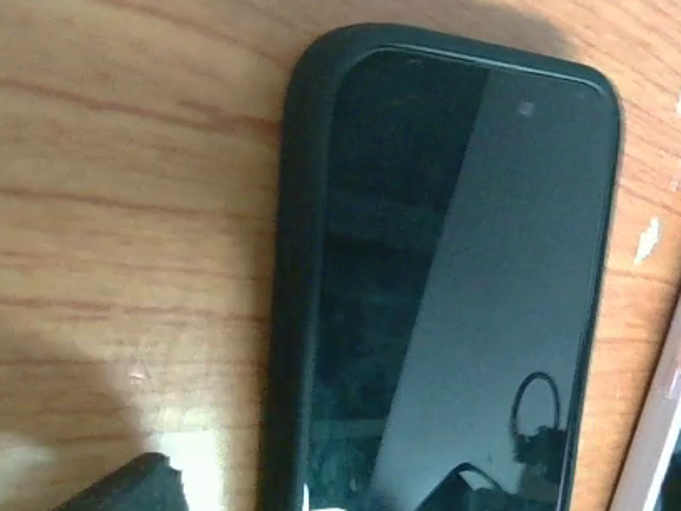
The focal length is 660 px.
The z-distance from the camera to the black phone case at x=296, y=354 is 10.1 cm.
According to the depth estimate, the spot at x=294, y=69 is 10.0 cm from the camera.
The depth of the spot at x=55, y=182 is 8.8 cm.
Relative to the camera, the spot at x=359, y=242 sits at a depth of 10.2 cm.
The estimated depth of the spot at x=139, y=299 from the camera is 9.7 cm.
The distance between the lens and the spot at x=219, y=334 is 10.5 cm.
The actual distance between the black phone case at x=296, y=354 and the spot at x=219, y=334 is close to 1.3 cm.
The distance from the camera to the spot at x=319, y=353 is 10.2 cm.
